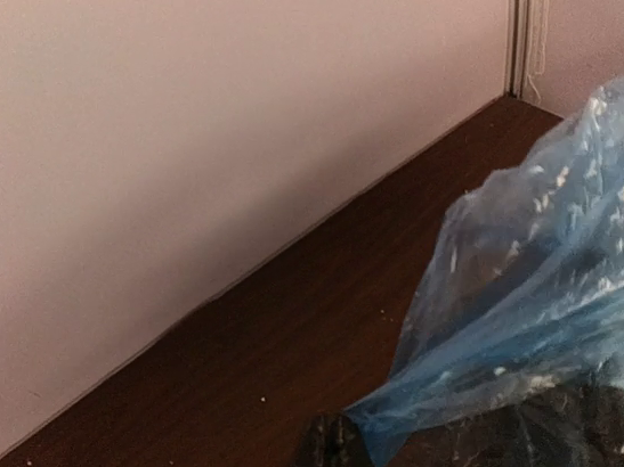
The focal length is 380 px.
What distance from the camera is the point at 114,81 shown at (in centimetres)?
26.2

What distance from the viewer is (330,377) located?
33.5 cm

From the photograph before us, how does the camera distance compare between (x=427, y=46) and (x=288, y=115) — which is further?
(x=427, y=46)

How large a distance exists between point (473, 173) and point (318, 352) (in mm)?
312

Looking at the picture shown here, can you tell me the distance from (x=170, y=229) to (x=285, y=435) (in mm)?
222

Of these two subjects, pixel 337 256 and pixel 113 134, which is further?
pixel 337 256

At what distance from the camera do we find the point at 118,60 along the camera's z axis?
255 millimetres

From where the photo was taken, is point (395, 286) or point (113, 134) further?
point (395, 286)

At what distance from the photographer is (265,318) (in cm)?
39.4

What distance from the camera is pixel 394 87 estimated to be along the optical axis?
0.45m

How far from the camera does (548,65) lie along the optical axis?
1.805ft

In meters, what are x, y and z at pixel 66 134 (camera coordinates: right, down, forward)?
(-0.196, -0.078, 0.257)

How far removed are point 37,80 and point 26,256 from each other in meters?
0.15

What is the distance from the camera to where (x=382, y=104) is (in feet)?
1.48

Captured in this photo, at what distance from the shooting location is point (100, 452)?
1.029 feet

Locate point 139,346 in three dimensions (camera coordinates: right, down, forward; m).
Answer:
(-0.199, 0.130, 0.399)

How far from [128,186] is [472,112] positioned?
53.6 centimetres

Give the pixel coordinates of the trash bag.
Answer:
(545, 292)
